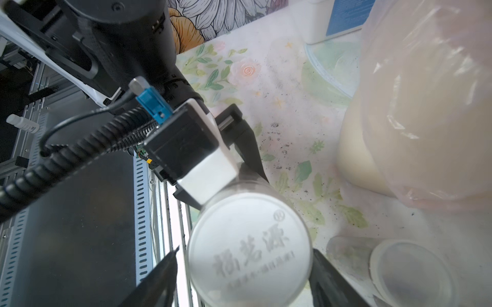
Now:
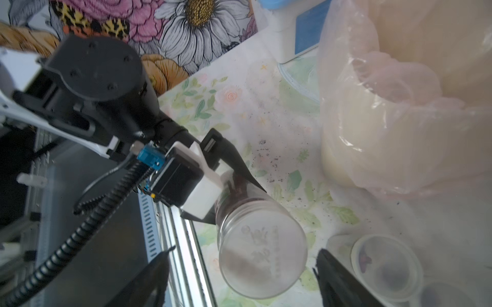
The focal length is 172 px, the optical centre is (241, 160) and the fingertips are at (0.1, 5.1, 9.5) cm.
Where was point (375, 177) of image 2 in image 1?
[414, 175]
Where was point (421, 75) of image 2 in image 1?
out of view
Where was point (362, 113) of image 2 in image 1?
[434, 85]
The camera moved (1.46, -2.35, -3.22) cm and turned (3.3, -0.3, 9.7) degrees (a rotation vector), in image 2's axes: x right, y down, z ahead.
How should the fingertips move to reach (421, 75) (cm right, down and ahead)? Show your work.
Match in image 1: out of view, so can't triangulate
Estimated depth ≈ 14.1 cm
Right of the camera ≈ 14.7 cm
Down from the camera ≈ -6.5 cm
From the fingertips = (right, down, depth) − fingertips = (14.7, -6.5, 14.1) − (0.1, 5.1, 9.5) = (14.6, -11.6, 4.6) cm
Between the fingers? no
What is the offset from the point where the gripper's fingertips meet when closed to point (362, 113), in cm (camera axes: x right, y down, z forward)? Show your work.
Match in image 1: (434, 85)
Lens distortion: small
Corrected for the turn = (434, 85) rotated by (-3.3, 0.3, -9.7) degrees = (416, 66)
Disparity in x = 416 − 362 = 54 px
Pixels from centre = 416 − 241 = 175 px
Depth = (focal length × move right − pixels from centre × move ahead) ÷ disparity = (172 × 1.46 − 175 × (-3.22)) ÷ 54 = (251.12 − (-563.5)) ÷ 54 = 814.62 ÷ 54 = 15.1 cm
Right of the camera ≈ 10.6 cm
Down from the camera ≈ -3.8 cm
From the fingertips = (right, down, depth) − fingertips = (10.6, -3.8, 15.1) − (0.1, 5.1, 9.5) = (10.5, -8.9, 5.6) cm
Between the fingers? no
